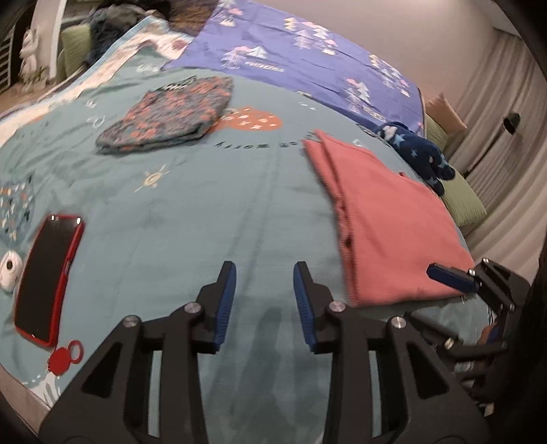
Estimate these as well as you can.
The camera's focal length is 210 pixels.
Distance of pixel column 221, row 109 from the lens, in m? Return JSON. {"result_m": 0.345}
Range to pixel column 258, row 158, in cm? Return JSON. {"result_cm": 24.5}
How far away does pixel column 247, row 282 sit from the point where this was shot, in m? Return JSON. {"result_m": 0.138}
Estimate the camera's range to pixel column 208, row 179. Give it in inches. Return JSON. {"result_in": 8.5}
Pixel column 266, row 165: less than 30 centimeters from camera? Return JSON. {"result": true}
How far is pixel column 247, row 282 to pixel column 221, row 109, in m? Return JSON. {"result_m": 0.325}
